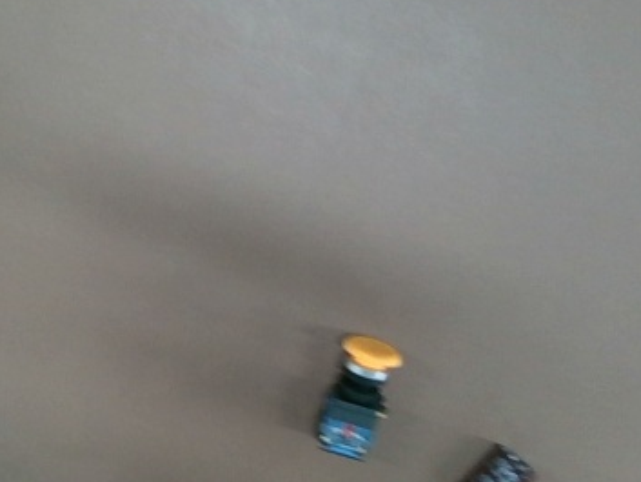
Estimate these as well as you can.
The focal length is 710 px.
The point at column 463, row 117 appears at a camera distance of forty-eight centimetres.
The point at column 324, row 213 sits forty-eight centimetres from the camera.
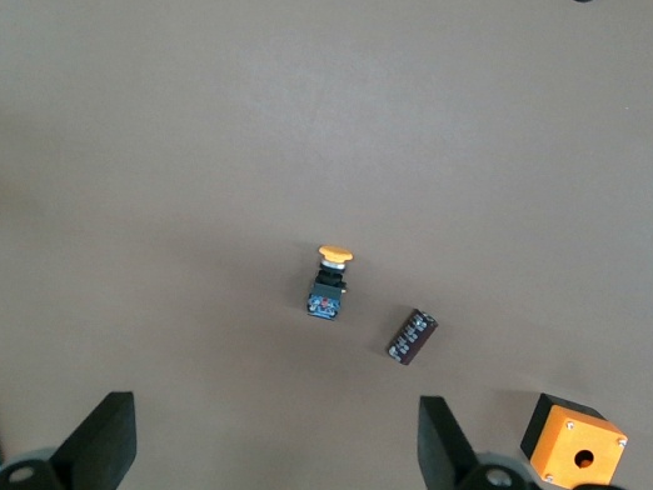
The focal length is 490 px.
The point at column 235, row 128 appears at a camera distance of fifty-five centimetres.
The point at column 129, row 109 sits fifty-five centimetres from the camera.
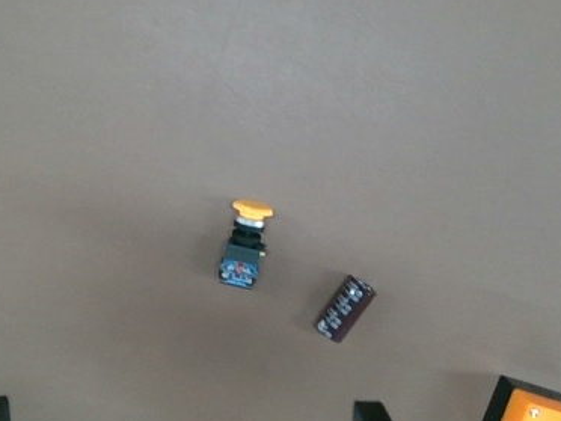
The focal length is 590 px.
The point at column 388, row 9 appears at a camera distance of fifty-five centimetres.
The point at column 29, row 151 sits fifty-five centimetres from the camera.
